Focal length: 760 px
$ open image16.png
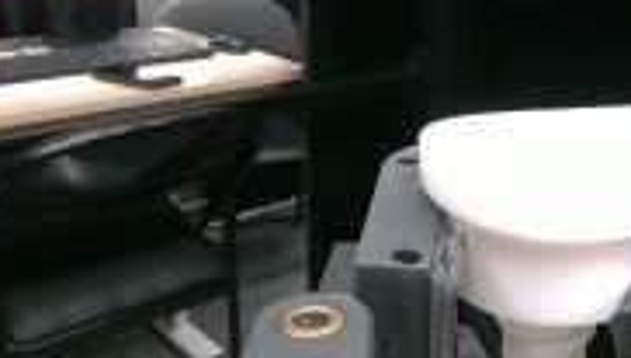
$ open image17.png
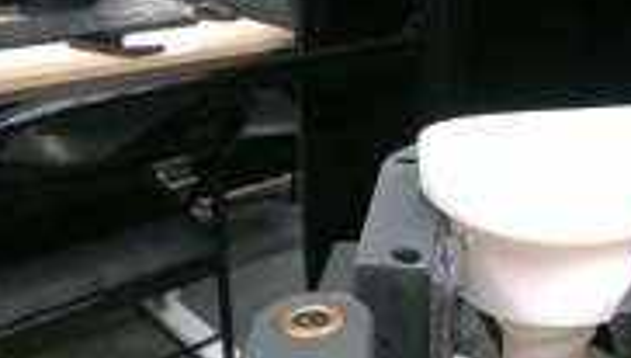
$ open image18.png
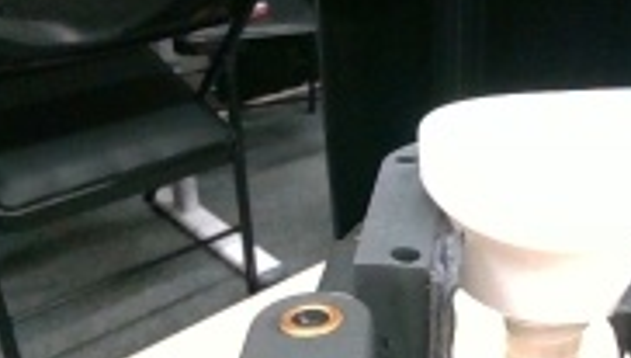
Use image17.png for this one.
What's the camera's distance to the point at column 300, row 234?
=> 2.258m
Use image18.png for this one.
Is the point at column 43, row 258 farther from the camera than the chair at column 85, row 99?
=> yep
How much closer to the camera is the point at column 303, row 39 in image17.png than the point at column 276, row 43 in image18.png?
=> 1.067m
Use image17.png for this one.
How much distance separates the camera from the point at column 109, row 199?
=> 1.429m
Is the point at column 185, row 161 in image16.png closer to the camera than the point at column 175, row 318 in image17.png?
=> yep
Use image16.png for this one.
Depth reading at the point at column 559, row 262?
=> 0.084m
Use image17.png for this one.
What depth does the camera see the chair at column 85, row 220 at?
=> 1.372m
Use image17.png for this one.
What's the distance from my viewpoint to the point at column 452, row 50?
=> 1.365m
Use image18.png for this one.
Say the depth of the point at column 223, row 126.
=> 1.320m
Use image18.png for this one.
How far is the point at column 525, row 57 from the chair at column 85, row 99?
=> 0.764m
